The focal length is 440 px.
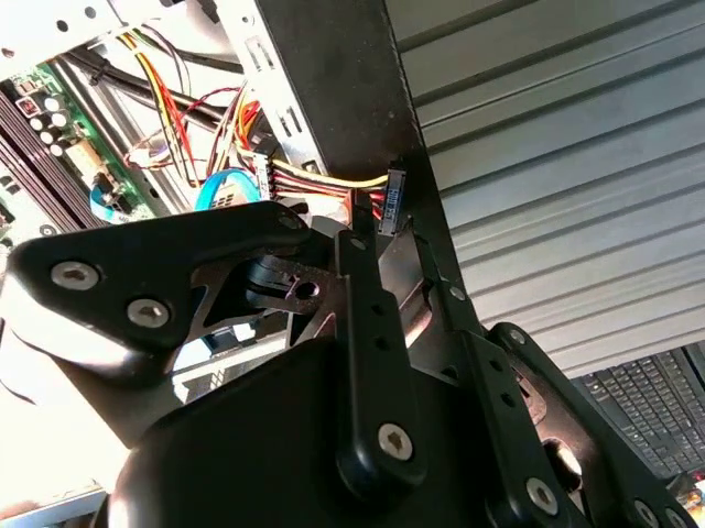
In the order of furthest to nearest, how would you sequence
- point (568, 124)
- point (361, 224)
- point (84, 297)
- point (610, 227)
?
point (610, 227)
point (568, 124)
point (361, 224)
point (84, 297)

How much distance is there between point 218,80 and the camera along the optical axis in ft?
0.961

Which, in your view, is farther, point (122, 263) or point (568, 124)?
point (568, 124)

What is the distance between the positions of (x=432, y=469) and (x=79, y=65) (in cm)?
26.0

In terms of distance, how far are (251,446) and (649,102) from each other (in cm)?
39.6

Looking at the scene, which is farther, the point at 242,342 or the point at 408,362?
the point at 242,342

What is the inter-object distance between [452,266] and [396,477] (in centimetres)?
13.2

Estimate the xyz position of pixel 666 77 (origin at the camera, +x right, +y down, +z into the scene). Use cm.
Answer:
(23.7, -13.9, 32.4)

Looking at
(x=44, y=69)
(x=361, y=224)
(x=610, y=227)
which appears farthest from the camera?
(x=610, y=227)

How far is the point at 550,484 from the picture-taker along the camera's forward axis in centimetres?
7.1

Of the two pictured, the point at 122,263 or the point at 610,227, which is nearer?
the point at 122,263

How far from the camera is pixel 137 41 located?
0.260 m

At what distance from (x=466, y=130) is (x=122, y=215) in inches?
9.92

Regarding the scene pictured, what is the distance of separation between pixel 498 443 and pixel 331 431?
2.9 centimetres

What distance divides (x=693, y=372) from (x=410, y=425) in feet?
2.460

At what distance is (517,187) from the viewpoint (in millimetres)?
367

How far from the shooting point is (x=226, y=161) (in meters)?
0.252

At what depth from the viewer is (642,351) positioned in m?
0.499

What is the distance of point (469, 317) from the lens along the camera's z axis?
0.386 feet

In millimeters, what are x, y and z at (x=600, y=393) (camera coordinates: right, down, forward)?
(369, 195, 639)

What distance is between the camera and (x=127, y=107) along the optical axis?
0.297m

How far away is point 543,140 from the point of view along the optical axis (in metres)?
0.344

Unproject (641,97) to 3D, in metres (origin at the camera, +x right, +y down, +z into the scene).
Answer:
(0.223, -0.127, 0.331)
